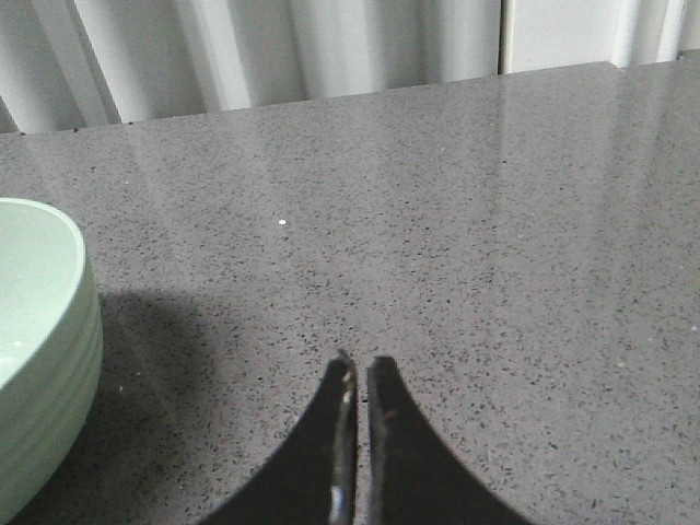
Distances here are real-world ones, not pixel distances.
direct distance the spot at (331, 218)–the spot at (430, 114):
20.5 cm
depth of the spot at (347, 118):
57.1 cm
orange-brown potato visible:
nope
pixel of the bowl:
(38, 362)
